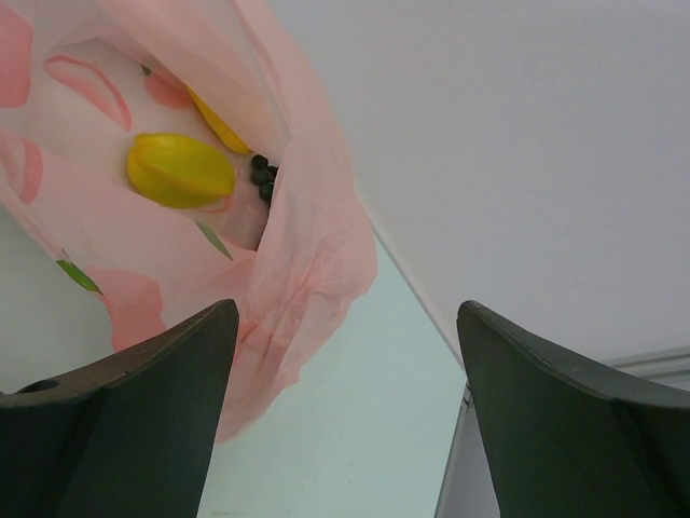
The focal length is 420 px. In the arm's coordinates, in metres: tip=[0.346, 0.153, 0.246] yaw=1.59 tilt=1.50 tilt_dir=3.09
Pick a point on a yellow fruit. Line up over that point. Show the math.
Yellow fruit: pixel (180, 169)
Going straight down, the gripper lands at: (279, 337)
Offset right in the image ≈ -0.014 m
Offset up in the image ≈ 0.179 m
Image right, in the arm's axes = (cos(yaw), sin(yaw)) = (cos(1.59), sin(1.59)) = (-0.019, 1.000)
Image up, in the arm's axes = (-sin(yaw), cos(yaw)) = (-1.000, -0.019)
Move = offset right × image right + offset up × image up = -0.014 × (-0.019, 1.000) + 0.179 × (-1.000, -0.019) = (-0.179, -0.017) m
Goal = tip + move = (0.346, 0.153) + (-0.179, -0.017) = (0.167, 0.136) m
Length of the move = √((-0.179)² + (-0.017)²) = 0.180 m
Lined up before moving (within 0.02 m)? 0.180 ≥ 0.02, so no
